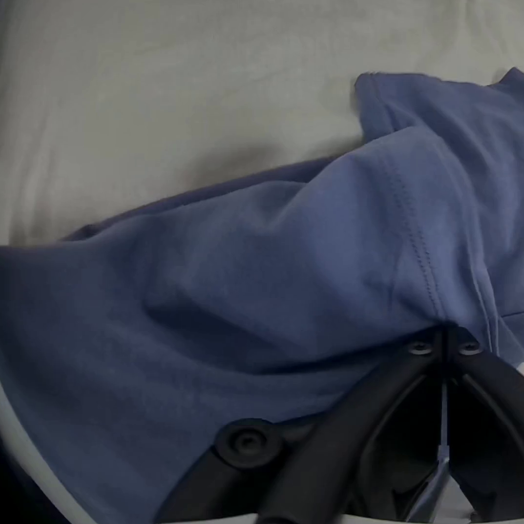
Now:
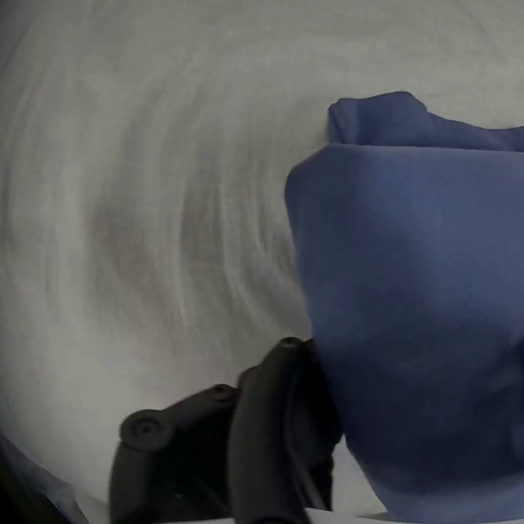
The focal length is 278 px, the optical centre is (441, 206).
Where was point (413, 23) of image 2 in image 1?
[250, 5]
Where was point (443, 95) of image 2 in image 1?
[275, 73]
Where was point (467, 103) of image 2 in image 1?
[307, 74]
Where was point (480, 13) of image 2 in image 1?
out of view
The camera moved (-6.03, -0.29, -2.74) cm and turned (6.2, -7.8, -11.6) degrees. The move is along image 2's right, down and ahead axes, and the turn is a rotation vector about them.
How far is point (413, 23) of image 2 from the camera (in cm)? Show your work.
Match in image 1: (250, 5)
Lens distortion: too large to triangulate
Estimated depth: about 18.2 cm
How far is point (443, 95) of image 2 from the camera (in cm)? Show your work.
Match in image 1: (275, 73)
Lens distortion: too large to triangulate
Estimated depth: about 17.3 cm
